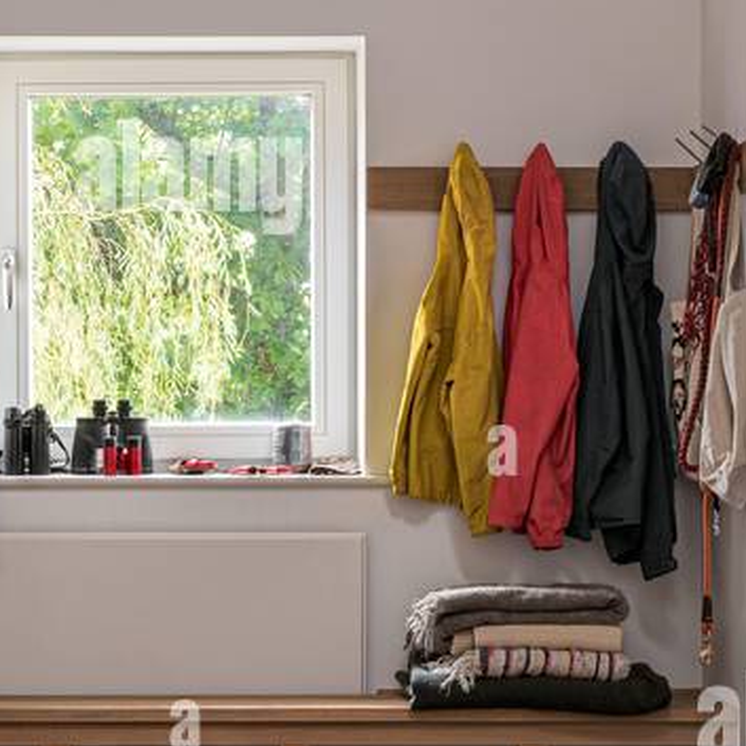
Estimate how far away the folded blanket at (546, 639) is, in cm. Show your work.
Edges: (470, 634), (624, 640)
Physical span: about 33.2 cm
Span in the image = sqrt((624 - 470)^2 + (640 - 634)^2) = 154 px
Focal length: about 2280 px
Distance from the camera = focal length * physical span / span in the image = 2280 * 33.2 / 154 = 491.5 cm
